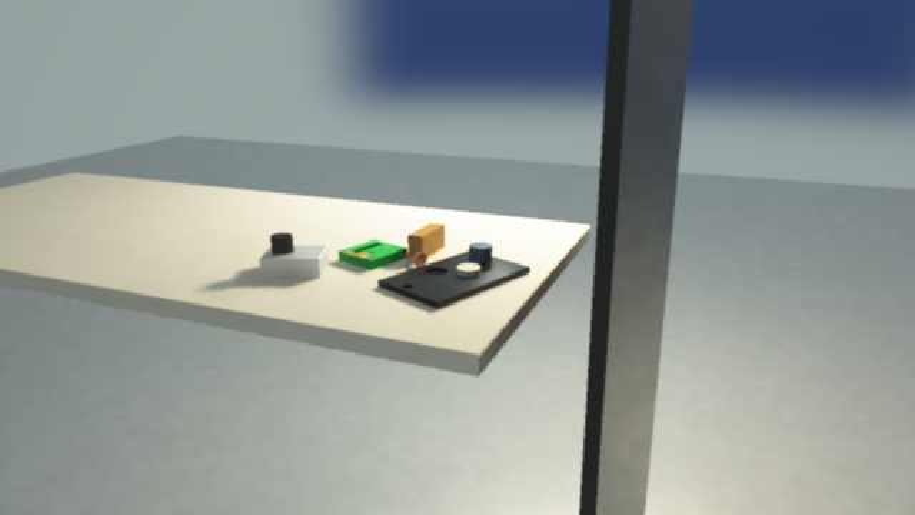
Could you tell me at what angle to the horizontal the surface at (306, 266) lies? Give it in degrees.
87°.
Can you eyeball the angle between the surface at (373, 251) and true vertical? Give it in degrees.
89°.
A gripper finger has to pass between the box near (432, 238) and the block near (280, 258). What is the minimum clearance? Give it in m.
0.130 metres.
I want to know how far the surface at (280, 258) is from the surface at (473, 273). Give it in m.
0.298 metres.
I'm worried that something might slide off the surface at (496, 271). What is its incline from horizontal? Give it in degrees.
1°.
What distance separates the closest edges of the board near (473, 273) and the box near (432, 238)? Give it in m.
0.037 metres.
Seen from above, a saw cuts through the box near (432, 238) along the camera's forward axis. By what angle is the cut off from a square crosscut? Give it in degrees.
65°.
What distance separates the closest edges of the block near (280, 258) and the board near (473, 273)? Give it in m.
0.100 metres.
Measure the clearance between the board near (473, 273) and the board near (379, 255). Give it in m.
0.063 metres.
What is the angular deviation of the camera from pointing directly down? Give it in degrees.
71°.
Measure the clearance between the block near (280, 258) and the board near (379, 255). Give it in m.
0.020 metres.
